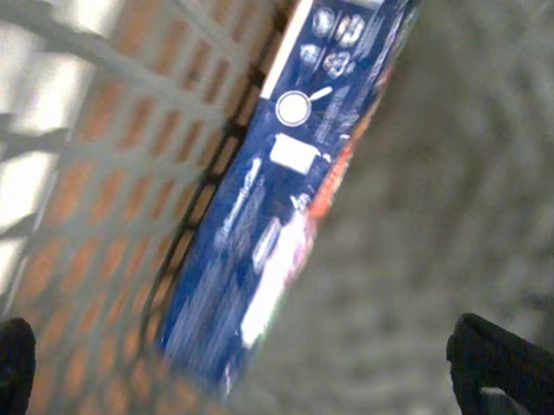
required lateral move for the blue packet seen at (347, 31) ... Right.
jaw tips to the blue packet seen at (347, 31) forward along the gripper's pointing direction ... 5.4 in.
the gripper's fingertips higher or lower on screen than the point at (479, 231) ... Lower.
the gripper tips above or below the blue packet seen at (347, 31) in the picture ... Below.
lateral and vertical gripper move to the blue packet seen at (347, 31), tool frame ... 1.7 in to the right, 2.6 in up.
